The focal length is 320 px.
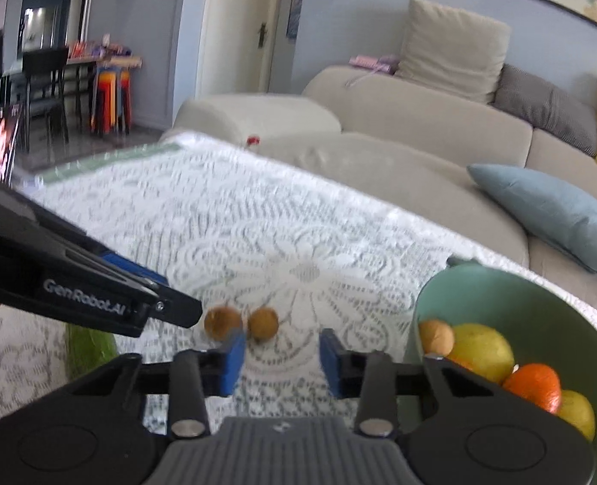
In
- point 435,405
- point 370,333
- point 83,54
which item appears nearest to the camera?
point 435,405

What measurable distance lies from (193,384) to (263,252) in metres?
0.270

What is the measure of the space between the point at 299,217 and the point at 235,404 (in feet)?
0.939

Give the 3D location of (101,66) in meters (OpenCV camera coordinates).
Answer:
(-1.580, -1.477, 1.983)

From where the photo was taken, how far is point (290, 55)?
256.9 cm

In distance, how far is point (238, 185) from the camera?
496 mm

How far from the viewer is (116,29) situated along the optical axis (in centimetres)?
220.4

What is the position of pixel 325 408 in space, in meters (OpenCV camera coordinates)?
(0.019, 0.107, 0.189)

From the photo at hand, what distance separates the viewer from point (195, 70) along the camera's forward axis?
7.009 feet

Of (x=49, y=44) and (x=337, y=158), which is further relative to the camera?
(x=49, y=44)

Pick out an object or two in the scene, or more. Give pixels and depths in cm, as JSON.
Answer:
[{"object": "yellow lemon-like fruit", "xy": [480, 350], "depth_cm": 16.9}, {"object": "sage-green round bowl", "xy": [544, 296], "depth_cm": 20.5}, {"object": "orange mandarin", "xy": [534, 384], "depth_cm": 13.5}]

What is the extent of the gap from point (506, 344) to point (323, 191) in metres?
0.402

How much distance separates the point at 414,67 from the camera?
1.133 meters

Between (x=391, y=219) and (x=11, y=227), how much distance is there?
1.546ft

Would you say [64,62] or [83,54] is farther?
[83,54]

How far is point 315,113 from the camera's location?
116.2 centimetres

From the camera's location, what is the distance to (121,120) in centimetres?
232.1

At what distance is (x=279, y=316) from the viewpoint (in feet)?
0.854
